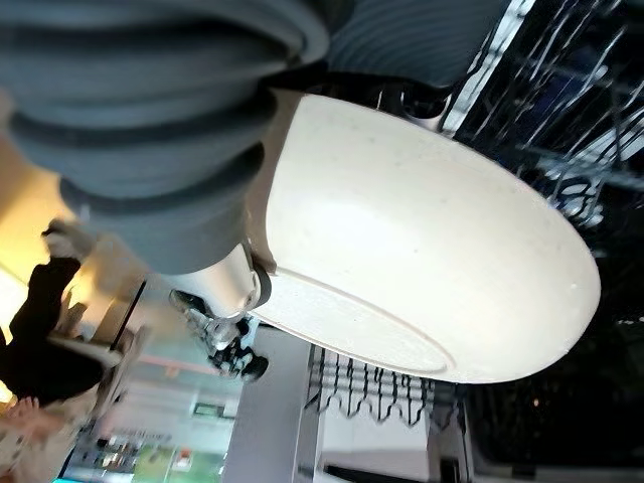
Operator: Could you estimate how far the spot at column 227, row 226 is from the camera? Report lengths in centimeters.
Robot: 6.0cm.
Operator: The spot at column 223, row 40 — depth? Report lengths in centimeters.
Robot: 3.8cm.
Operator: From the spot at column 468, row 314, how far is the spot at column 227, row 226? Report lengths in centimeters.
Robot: 9.5cm.
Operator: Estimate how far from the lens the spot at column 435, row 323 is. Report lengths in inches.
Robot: 4.6in.
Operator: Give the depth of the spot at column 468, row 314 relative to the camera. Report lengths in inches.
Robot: 4.5in.
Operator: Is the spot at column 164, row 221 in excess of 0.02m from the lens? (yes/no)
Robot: Yes.
